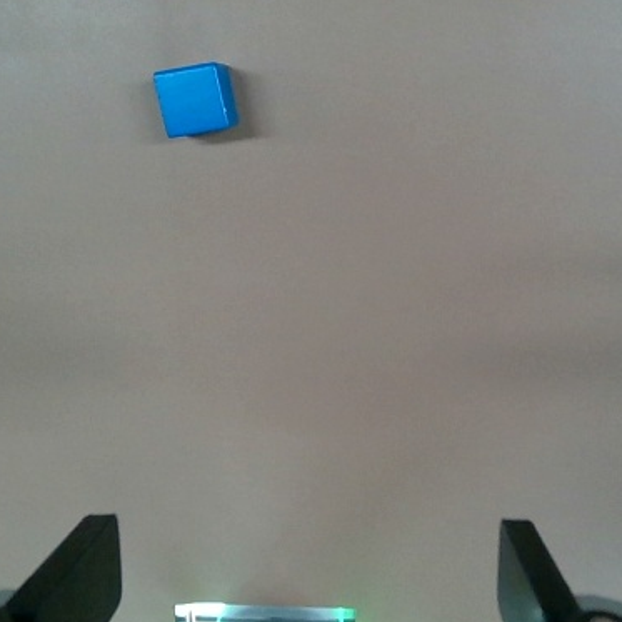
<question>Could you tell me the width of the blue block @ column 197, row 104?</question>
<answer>56 millimetres</answer>
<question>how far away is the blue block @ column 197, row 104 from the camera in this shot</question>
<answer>493 millimetres</answer>
